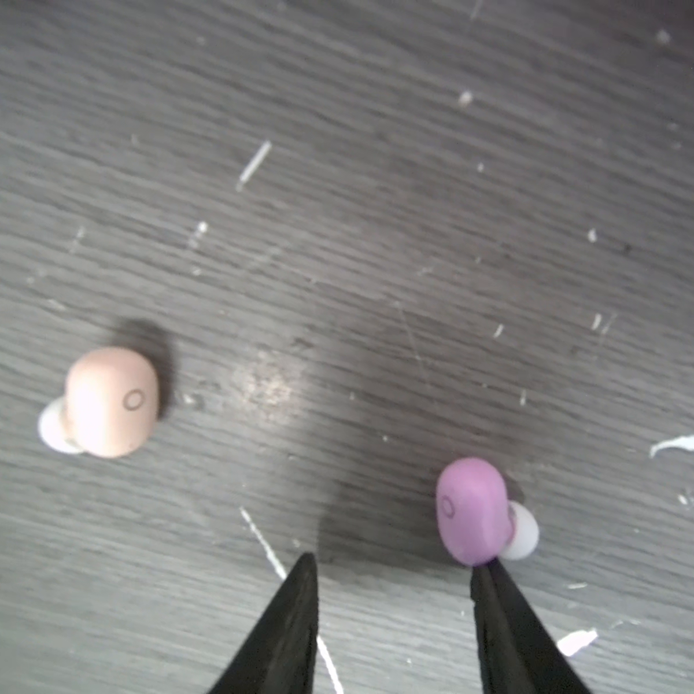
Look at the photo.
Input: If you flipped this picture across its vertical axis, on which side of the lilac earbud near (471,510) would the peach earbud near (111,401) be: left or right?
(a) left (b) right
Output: b
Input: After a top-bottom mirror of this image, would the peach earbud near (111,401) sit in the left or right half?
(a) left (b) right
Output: a
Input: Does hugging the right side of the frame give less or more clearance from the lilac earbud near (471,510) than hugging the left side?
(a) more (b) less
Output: b
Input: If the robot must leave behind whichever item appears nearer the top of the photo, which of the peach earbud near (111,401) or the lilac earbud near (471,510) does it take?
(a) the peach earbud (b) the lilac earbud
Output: b
